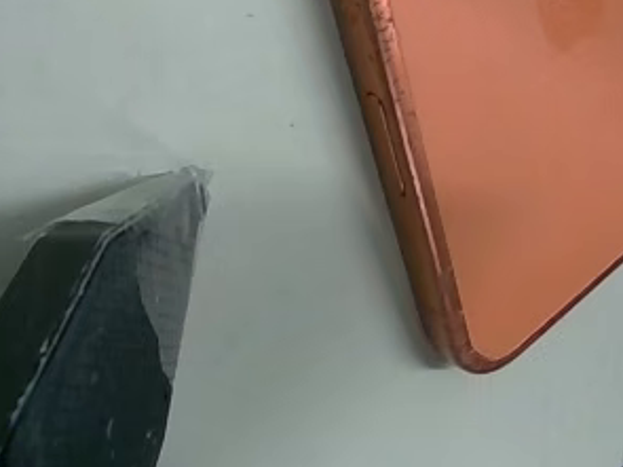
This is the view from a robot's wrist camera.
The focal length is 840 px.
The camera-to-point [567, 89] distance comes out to 131 mm.
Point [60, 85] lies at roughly 96 mm from the camera.
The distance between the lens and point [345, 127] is 117 mm.
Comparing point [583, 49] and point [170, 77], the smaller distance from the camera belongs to point [170, 77].
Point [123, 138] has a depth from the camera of 102 mm.
